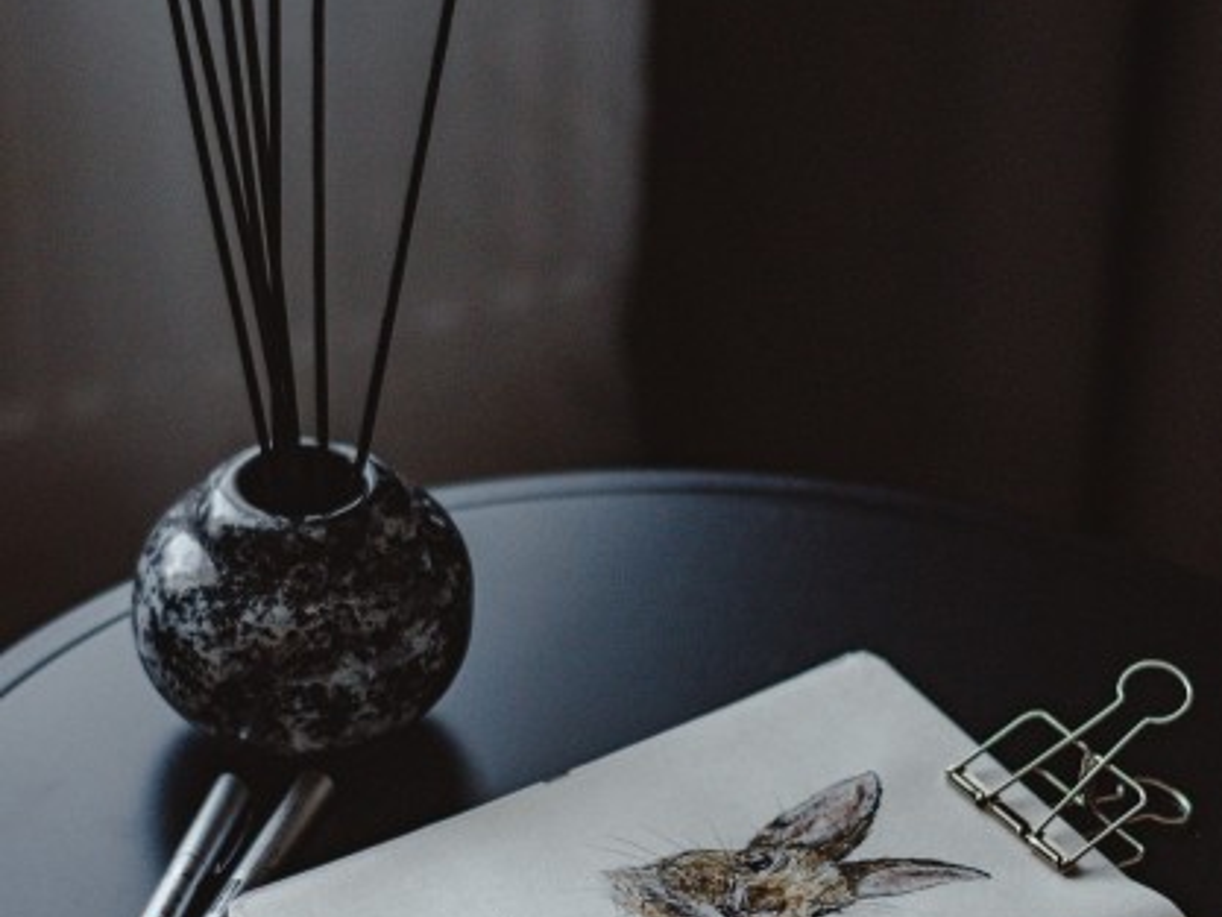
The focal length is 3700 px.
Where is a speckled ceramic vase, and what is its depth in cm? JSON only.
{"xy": [303, 602], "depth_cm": 107.1}
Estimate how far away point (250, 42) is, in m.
1.033
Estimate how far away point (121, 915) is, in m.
1.038
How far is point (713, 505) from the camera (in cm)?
124.8
